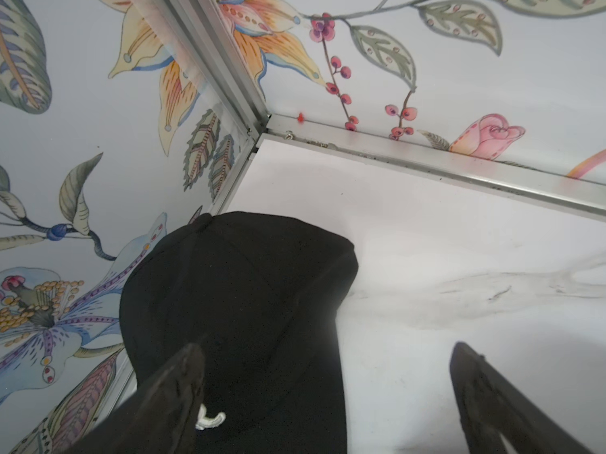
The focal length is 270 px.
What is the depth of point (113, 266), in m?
0.263
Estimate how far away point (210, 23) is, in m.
0.254
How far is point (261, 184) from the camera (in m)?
0.297
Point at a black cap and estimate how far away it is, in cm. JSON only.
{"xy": [241, 283], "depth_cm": 16.2}
